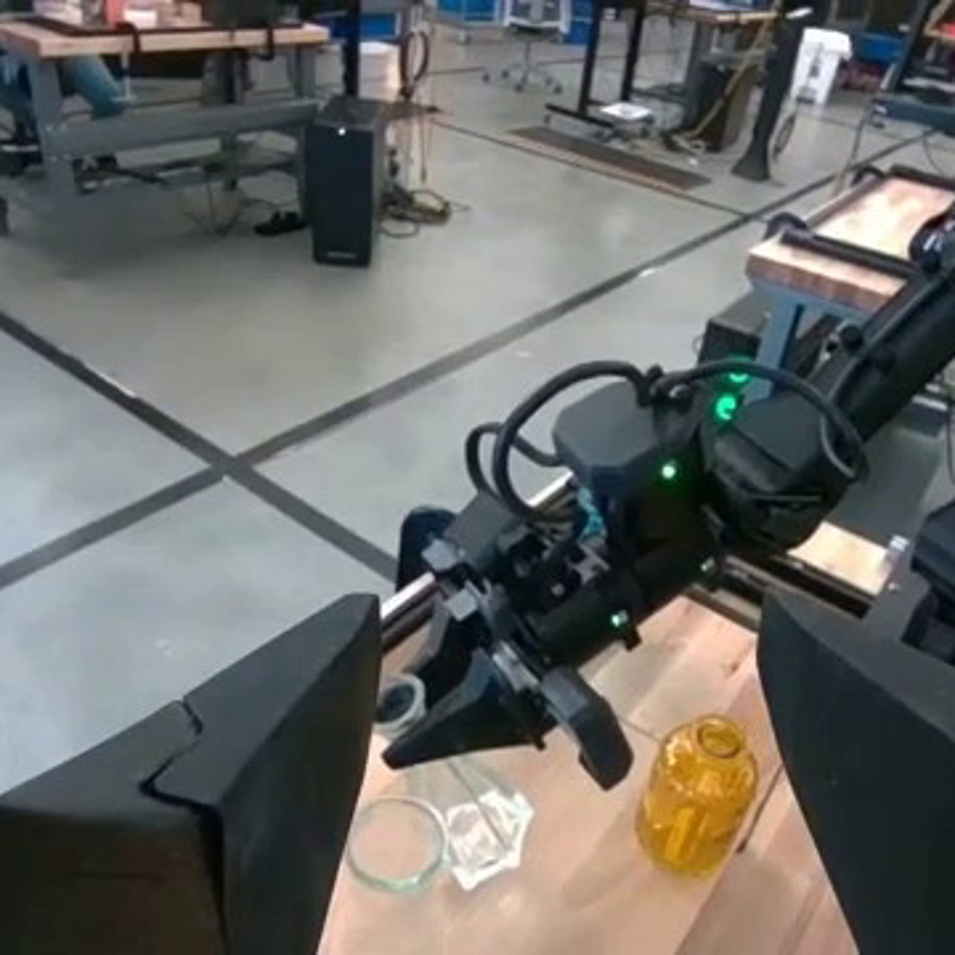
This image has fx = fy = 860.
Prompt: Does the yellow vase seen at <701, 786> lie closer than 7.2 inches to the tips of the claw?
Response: no

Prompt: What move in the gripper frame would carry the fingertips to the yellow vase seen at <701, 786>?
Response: right: 4.0 inches, then down: 10.9 inches, then forward: 12.2 inches

